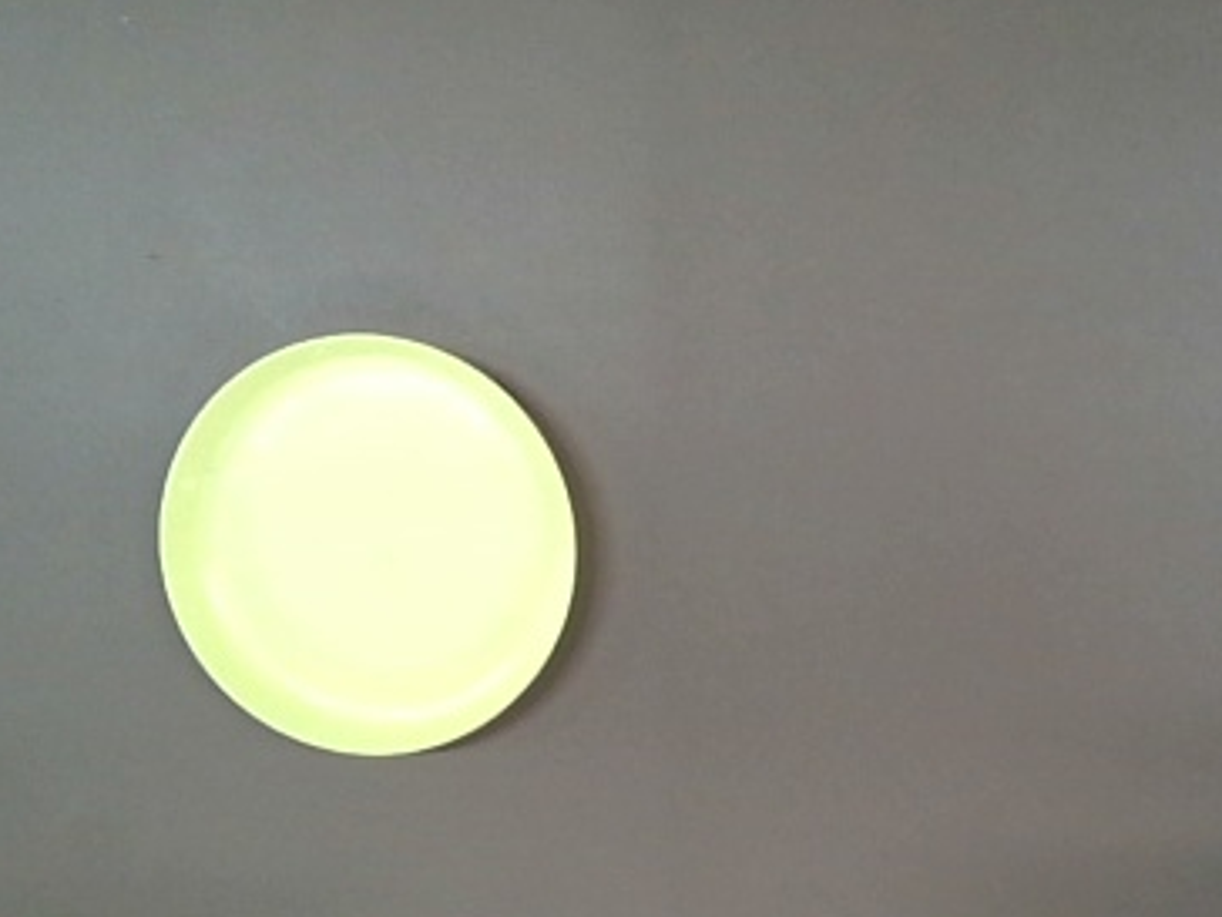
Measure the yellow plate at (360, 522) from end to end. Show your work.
Actual size ≈ 18.4 cm
Edges: (367, 337), (367, 754)
Apparent size = 754 − 337 = 417 px
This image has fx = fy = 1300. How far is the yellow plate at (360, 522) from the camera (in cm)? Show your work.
Depth = focal length × actual size / apparent size = 1300 × 18.4 / 417 = 57.4 cm
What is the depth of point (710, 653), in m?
0.58
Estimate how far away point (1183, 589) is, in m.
0.57
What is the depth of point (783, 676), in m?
0.58
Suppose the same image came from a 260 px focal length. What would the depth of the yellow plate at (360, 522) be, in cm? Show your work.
Depth = focal length × actual size / apparent size = 260 × 18.4 / 417 = 11.5 cm
